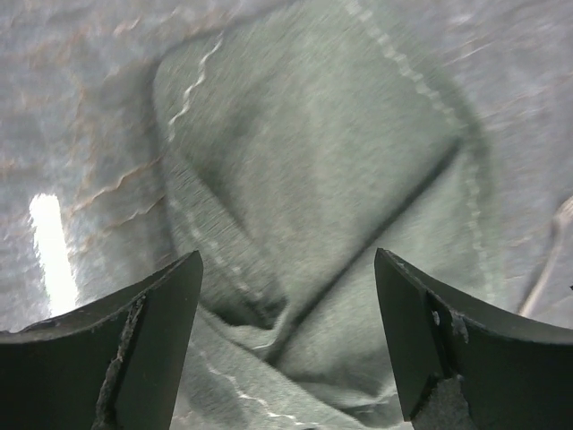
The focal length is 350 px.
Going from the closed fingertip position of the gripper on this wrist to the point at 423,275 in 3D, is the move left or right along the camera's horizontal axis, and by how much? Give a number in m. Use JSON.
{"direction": "right", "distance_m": 0.045}

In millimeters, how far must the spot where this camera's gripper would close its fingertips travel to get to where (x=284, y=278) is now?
117

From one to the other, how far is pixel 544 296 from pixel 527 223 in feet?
0.333

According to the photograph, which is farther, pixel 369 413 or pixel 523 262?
pixel 523 262

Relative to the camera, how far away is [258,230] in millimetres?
250

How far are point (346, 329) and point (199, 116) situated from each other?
0.660 feet

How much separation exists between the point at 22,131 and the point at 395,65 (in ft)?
0.867

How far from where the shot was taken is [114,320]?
8.0 centimetres

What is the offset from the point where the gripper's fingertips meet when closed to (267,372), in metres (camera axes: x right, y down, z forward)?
(-0.013, 0.072, 0.054)

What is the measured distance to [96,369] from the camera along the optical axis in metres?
0.070

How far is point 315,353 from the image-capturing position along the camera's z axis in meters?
0.277

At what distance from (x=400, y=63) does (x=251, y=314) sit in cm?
23.4

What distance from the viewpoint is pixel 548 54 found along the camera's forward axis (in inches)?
14.86

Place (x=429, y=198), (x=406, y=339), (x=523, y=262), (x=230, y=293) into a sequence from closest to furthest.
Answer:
(x=406, y=339) → (x=230, y=293) → (x=429, y=198) → (x=523, y=262)

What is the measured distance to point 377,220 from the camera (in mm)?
296

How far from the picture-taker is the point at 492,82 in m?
0.343

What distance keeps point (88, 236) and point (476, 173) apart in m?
0.339

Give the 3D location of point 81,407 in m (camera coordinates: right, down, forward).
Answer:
(-0.041, 0.037, 0.068)

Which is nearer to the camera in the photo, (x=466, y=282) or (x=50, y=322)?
(x=50, y=322)

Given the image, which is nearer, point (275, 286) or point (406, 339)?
point (406, 339)

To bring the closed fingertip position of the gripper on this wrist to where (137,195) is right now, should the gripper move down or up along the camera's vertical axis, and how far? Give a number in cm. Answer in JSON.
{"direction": "up", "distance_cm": 3.1}

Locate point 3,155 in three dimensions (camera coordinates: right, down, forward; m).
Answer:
(-0.152, -0.032, 0.183)

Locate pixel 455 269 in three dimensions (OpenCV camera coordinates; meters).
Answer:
(0.162, 0.052, 0.345)

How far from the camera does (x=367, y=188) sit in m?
0.289

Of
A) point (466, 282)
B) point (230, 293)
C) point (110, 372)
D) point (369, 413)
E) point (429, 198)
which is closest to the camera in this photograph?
point (110, 372)

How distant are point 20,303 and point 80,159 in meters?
0.086

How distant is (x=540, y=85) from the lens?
1.237ft
